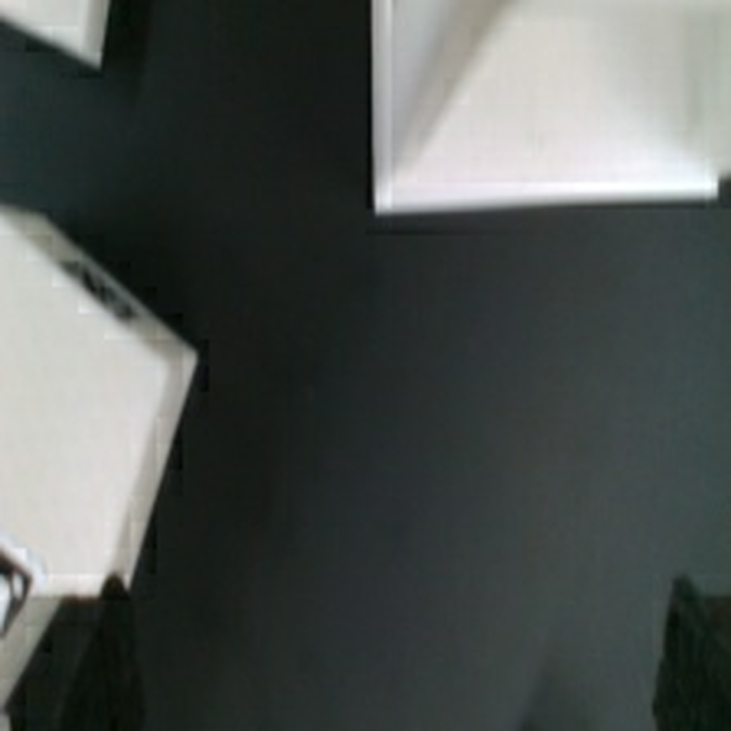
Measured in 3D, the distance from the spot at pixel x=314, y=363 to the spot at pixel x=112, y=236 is 7.3 cm.
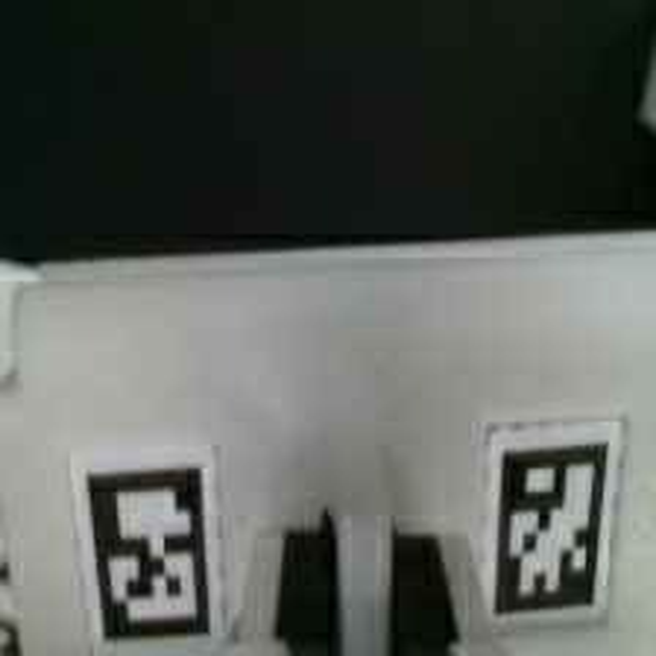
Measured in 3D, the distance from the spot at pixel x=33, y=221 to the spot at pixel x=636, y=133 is 21.1 cm.
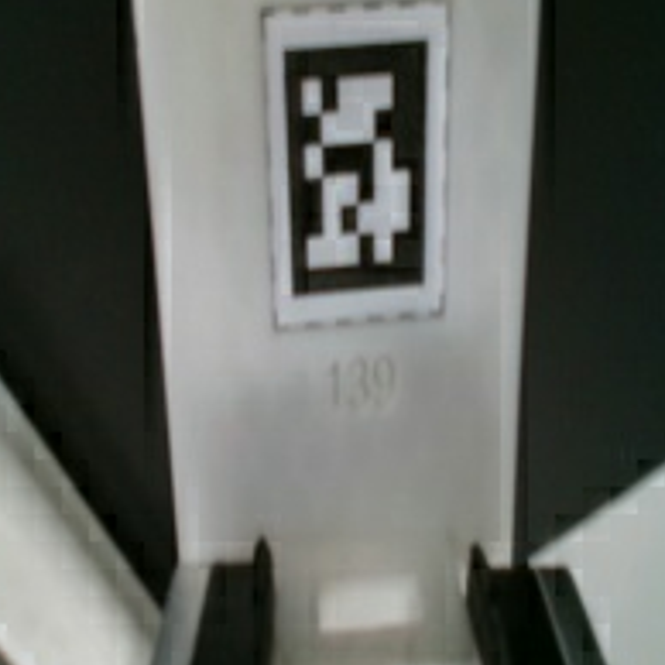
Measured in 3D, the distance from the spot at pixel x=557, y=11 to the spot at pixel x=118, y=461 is 10.9 cm.
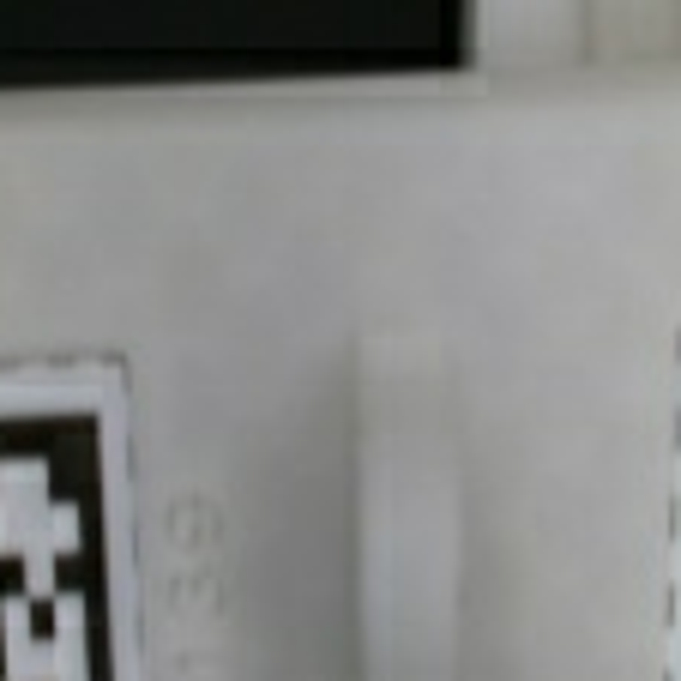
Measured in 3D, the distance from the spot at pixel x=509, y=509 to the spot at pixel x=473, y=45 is 2.9 cm.
